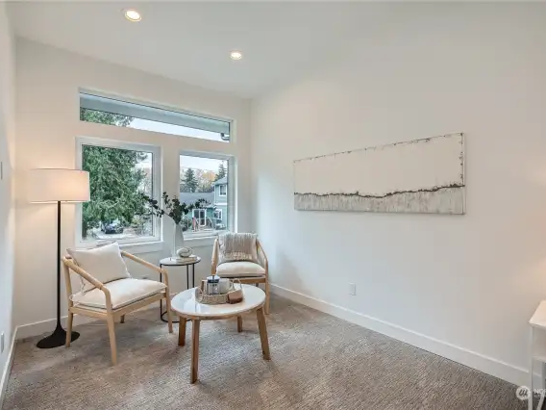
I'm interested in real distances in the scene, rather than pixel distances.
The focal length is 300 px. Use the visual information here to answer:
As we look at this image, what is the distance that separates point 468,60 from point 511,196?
1063 millimetres

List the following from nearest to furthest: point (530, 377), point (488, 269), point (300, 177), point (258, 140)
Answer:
point (530, 377) < point (488, 269) < point (300, 177) < point (258, 140)

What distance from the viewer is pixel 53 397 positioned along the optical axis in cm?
198

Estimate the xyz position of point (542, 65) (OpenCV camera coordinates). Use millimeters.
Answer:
(1739, -896, 1915)

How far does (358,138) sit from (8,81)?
9.89ft

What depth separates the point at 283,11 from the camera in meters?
2.55

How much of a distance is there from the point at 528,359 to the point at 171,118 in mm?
4225

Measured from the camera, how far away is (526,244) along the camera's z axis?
1.99 m

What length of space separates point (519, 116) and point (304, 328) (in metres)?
2.45

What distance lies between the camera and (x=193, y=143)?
407 cm

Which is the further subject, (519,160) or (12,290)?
(12,290)

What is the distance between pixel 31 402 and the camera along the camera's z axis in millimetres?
1932

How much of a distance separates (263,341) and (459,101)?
7.87 feet

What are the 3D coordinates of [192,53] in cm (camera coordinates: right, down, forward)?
(-85, -160, 322)

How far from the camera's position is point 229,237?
3805mm

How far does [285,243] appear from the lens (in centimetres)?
395

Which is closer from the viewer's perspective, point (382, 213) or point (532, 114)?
point (532, 114)

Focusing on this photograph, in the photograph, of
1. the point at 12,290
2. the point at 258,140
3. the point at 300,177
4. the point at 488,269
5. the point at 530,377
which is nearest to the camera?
the point at 530,377

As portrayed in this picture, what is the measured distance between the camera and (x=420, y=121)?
8.32ft

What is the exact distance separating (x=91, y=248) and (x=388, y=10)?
11.5ft

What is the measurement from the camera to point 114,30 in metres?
2.80

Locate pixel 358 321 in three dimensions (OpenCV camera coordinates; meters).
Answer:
(0.86, 1.18, 3.04)

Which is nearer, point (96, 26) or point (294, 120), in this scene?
point (96, 26)
